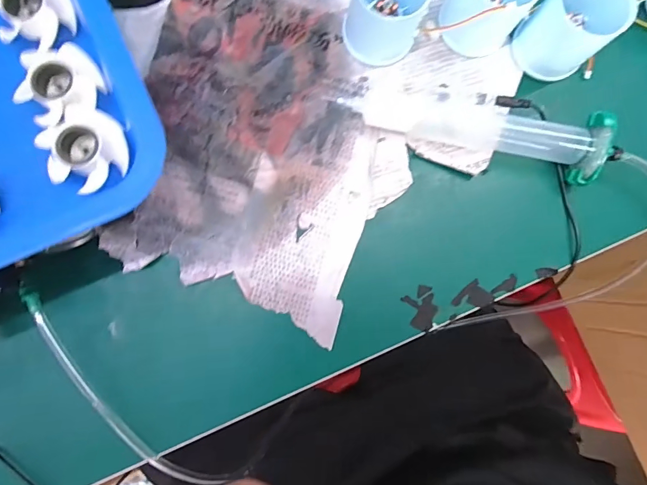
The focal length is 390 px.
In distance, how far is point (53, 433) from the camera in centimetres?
26.1

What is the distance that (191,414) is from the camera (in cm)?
29.8

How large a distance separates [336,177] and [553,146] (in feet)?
0.516

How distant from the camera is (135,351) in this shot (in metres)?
0.274

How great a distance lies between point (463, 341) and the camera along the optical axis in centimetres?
46.0

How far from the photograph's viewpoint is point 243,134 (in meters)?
0.282

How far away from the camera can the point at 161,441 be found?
0.277m

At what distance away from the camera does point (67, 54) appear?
201 mm

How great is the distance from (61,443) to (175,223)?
0.173 meters

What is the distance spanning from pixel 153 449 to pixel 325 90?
291 mm

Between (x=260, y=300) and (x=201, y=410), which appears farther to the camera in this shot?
(x=201, y=410)

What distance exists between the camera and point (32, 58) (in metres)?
0.199

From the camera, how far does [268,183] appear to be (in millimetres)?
283

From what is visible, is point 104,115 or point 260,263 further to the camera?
point 260,263

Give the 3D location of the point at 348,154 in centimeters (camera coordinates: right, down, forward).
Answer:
(1.8, -6.6, 29.4)

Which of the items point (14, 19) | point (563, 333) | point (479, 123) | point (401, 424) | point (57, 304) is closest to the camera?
point (14, 19)

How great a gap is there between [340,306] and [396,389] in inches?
8.61

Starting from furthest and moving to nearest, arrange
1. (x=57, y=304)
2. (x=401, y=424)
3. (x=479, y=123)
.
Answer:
(x=401, y=424) > (x=479, y=123) > (x=57, y=304)

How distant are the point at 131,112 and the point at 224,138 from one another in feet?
0.304

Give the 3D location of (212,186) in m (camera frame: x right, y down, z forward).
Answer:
(-0.080, -0.040, 0.273)

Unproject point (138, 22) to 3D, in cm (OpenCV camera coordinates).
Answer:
(-13.8, -16.4, 28.1)

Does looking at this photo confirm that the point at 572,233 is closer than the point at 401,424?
Yes

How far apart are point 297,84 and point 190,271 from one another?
16.0 centimetres
